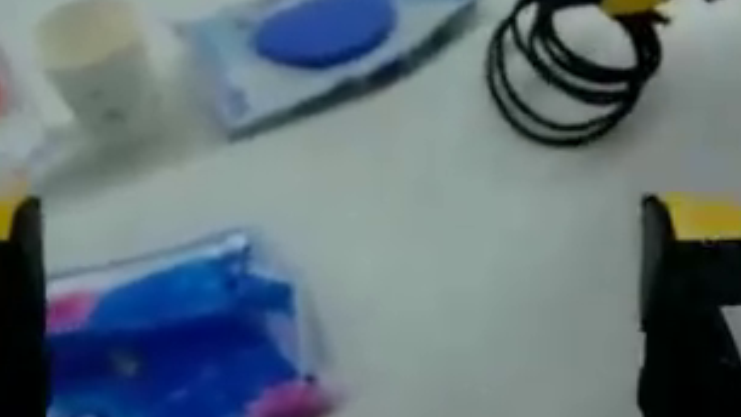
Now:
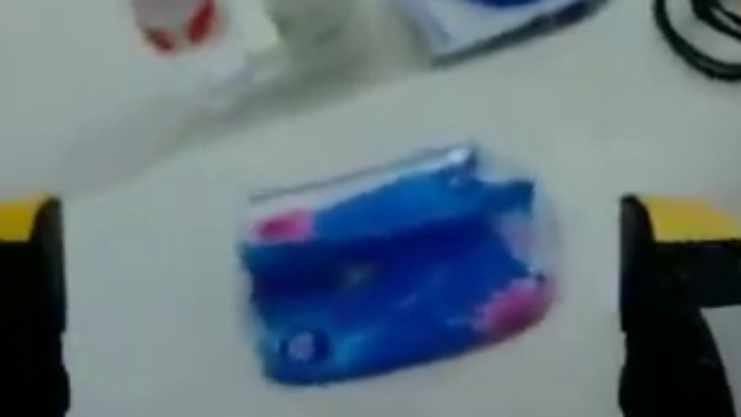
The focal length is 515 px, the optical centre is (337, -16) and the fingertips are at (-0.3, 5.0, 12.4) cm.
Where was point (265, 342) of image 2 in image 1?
out of view
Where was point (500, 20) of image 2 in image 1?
[305, 86]
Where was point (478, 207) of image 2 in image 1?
[233, 307]
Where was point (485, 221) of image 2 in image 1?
[247, 320]
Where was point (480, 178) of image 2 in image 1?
[251, 270]
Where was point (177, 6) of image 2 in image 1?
out of view
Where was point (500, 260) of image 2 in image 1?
[268, 358]
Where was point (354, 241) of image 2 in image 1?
[120, 332]
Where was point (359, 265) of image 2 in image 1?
[131, 355]
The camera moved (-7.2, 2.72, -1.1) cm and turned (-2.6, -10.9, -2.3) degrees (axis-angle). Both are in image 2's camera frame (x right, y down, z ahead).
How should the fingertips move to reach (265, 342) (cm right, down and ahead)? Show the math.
Match in image 1: out of view, so can't triangulate
Depth ≈ 18.1 cm
Right of the camera ≈ -3.1 cm
Down from the camera ≈ 15.4 cm
From the fingertips = (right, down, depth) - fingertips = (-3.1, 15.4, 18.1) - (-0.3, 5.0, 12.4) = (-2.8, 10.4, 5.7) cm
Between the fingers? no
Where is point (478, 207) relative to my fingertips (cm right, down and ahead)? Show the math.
Match in image 1: (233, 307)
Lens distortion: too large to triangulate
Depth ≈ 20.3 cm
Right of the camera ≈ 6.1 cm
Down from the camera ≈ 9.7 cm
From the fingertips = (right, down, depth) - fingertips = (6.1, 9.7, 20.3) - (-0.3, 5.0, 12.4) = (6.4, 4.7, 7.9) cm
Between the fingers? no
